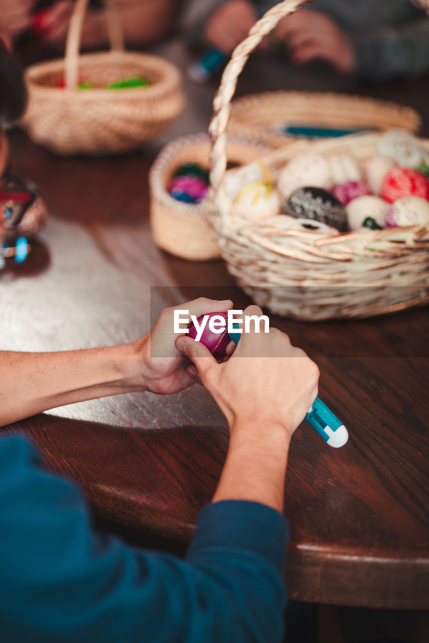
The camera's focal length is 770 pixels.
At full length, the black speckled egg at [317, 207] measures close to 55 mm.
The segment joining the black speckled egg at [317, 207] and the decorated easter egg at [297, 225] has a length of 29 mm.
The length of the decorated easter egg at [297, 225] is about 66 mm.
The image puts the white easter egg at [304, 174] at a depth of 741 mm.
